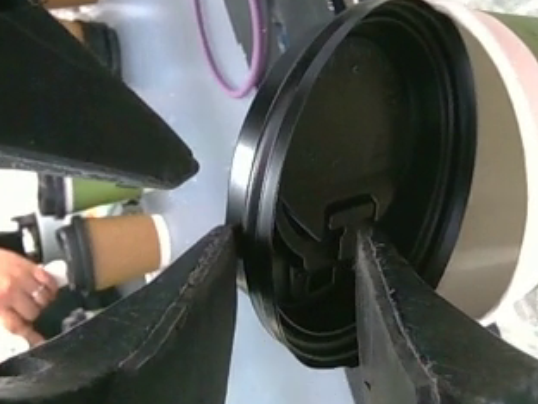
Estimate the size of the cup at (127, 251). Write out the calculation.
Real size ≈ 11.2 cm
Endpoints: (63, 254), (170, 250)
Size in pixels = √((170 − 63)² + (254 − 250)²) = 107 px
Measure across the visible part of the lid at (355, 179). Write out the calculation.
Real size ≈ 5.1 cm
Endpoints: (237, 148), (462, 208)
Size in pixels = √((462 − 237)² + (208 − 148)²) = 233 px
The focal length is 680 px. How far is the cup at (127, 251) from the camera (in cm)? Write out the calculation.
Distance = focal length × real size / size in pixels = 680 × 11.2 / 107 = 71.2 cm
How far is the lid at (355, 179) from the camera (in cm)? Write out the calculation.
Distance = focal length × real size / size in pixels = 680 × 5.1 / 233 = 14.9 cm
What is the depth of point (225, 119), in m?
0.572
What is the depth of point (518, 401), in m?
0.041
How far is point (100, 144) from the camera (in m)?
0.174
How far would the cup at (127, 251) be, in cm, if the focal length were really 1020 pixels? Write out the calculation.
Distance = focal length × real size / size in pixels = 1020 × 11.2 / 107 = 106.8 cm
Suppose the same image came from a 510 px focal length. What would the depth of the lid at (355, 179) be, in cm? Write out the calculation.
Distance = focal length × real size / size in pixels = 510 × 5.1 / 233 = 11.2 cm
